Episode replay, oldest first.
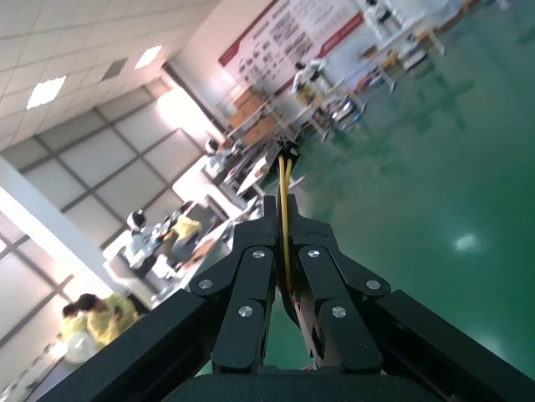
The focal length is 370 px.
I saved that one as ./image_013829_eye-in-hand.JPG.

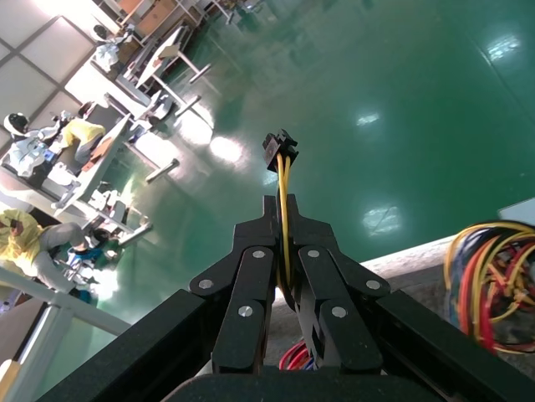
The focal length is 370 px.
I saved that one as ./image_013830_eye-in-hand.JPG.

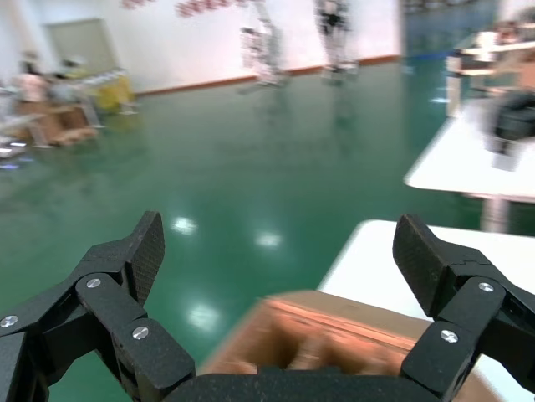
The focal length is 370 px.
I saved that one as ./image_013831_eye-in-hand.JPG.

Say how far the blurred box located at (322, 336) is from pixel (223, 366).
0.4 feet
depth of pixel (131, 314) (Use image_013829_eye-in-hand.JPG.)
13.2 feet
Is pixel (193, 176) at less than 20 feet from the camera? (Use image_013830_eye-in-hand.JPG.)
yep
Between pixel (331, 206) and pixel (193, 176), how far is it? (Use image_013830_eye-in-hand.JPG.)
6.2 feet
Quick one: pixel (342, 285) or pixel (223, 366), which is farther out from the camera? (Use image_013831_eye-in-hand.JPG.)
pixel (342, 285)
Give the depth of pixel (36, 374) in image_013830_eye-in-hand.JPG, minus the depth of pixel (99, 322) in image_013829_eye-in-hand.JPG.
-10.6 feet
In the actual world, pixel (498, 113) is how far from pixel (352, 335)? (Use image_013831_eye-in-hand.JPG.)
1.0 feet
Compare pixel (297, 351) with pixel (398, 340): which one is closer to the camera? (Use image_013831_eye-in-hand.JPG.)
pixel (398, 340)
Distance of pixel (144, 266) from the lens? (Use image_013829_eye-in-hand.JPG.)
13.4 feet
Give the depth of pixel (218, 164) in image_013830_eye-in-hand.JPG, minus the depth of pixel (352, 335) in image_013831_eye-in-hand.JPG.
9.6 feet
